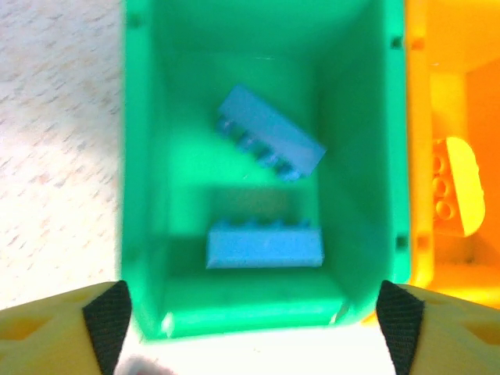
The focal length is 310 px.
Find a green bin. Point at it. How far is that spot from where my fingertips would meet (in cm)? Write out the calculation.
Where the fingertips would meet: at (254, 298), depth ≈ 9.3 cm
Green bin: at (141, 195), depth ≈ 11.5 cm
Forward = object depth - fingertip depth = 11.5 - 9.3 = 2.2 cm
Right of the fingertips ≈ -4.3 cm
Down from the fingertips ≈ -3.1 cm
Straight-line distance = √(forward² + right² + down²) = √(2.2² + (-4.3)² + (-3.1)²) = 5.7 cm
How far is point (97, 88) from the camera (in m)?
0.186
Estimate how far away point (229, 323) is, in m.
0.158
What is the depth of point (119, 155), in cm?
18.7
